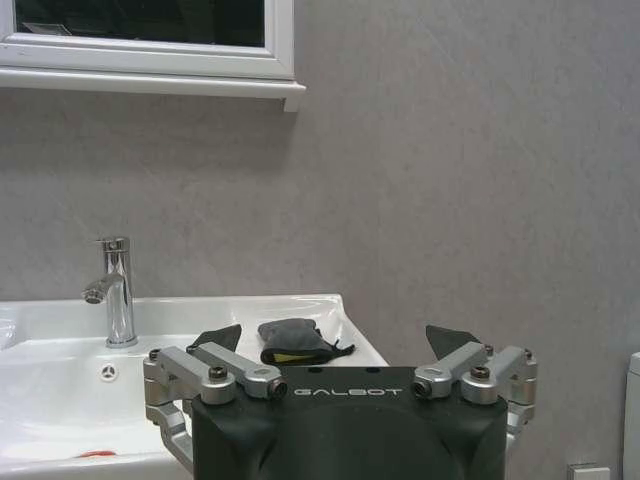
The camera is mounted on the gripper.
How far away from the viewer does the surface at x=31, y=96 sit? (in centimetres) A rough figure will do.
68 cm.
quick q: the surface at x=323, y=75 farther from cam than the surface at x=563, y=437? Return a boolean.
False
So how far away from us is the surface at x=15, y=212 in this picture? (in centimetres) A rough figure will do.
69 cm.
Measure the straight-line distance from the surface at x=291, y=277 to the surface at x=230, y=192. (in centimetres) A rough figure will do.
20 cm.
